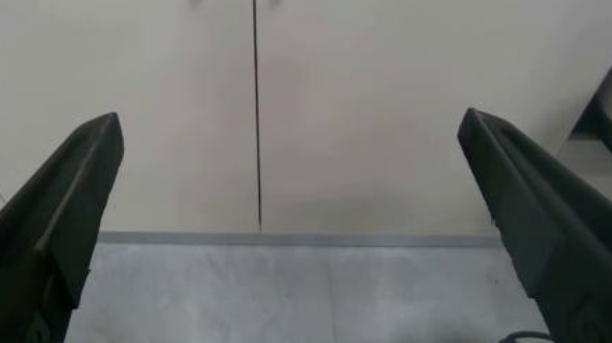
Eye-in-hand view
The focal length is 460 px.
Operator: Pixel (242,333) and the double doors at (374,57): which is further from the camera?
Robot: pixel (242,333)
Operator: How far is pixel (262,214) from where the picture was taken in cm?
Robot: 71.1
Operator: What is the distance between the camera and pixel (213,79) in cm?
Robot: 52.1
